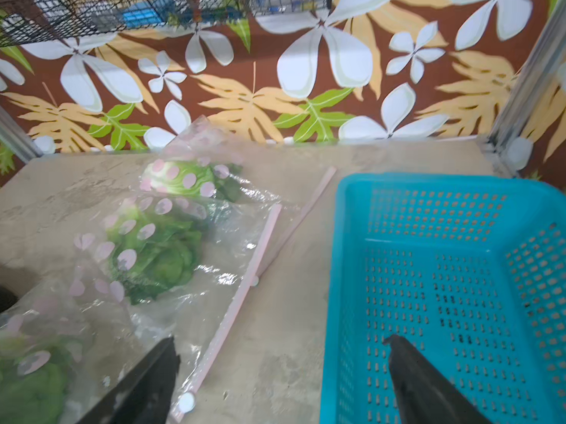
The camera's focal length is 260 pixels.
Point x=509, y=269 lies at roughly 35.1 cm from the camera.
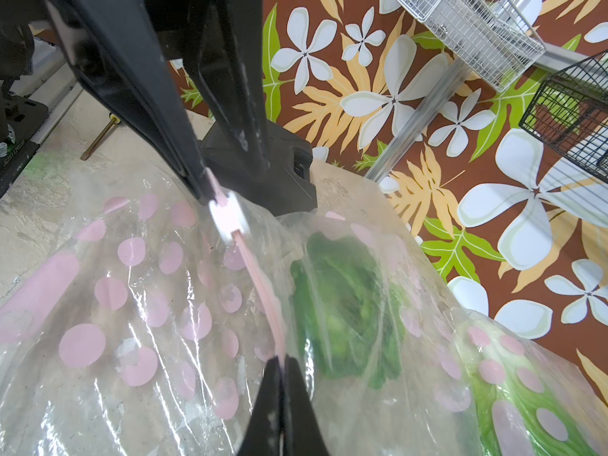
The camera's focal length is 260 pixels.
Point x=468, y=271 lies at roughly 59.0 cm from the camera.
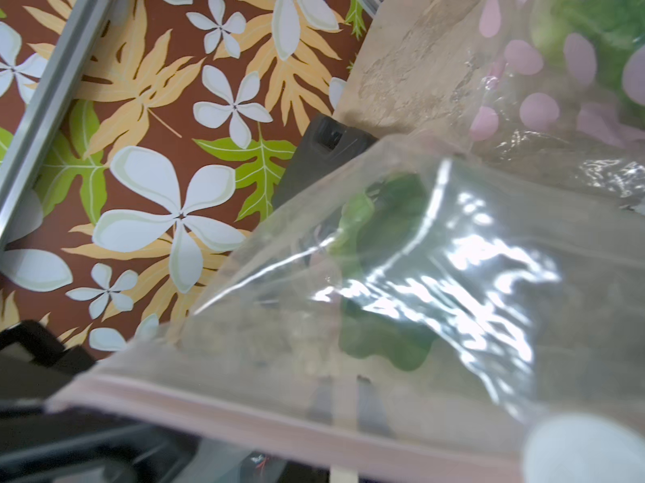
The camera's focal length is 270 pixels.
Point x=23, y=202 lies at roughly 46.1 cm from the camera.
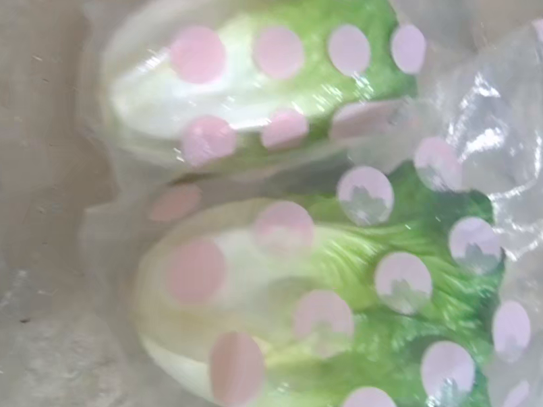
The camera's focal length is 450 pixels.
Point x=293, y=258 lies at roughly 20.0 cm from the camera.
